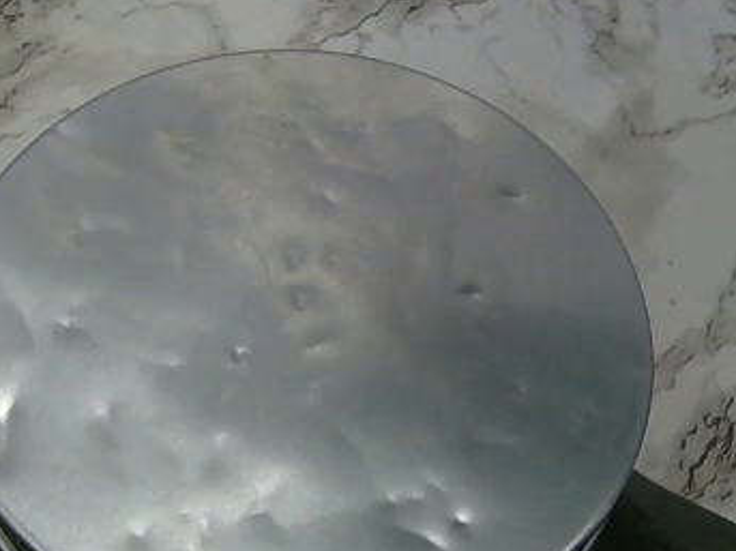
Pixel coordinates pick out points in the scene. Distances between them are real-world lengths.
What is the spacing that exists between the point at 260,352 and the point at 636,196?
0.484 feet

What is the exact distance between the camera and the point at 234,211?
0.336 feet

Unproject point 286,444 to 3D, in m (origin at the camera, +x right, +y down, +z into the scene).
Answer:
(-0.008, 0.018, 0.086)

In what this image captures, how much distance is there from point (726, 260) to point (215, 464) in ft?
0.528

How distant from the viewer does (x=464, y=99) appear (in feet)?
0.387

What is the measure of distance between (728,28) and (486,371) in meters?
0.210

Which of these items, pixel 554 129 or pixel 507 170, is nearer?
pixel 507 170

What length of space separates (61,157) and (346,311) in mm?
41

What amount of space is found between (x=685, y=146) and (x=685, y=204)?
2.1cm

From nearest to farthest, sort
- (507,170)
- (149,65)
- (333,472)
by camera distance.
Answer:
(333,472) → (507,170) → (149,65)

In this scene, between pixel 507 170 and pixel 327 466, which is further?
pixel 507 170

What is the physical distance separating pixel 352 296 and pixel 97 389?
3.0 centimetres

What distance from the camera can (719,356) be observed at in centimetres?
19.0

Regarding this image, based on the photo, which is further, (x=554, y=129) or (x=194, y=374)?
(x=554, y=129)

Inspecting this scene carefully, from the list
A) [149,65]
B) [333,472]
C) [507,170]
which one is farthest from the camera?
[149,65]

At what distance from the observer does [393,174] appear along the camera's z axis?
108mm

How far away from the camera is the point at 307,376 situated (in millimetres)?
91

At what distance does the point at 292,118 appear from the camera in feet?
0.368

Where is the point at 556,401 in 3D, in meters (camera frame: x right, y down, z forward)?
(0.021, 0.014, 0.093)

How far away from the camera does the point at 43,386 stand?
8.6cm

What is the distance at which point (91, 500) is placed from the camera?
0.080m

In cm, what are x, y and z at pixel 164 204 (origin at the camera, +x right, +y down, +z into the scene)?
(-2.5, -0.9, 10.2)

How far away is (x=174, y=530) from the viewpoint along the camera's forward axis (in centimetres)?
7.9
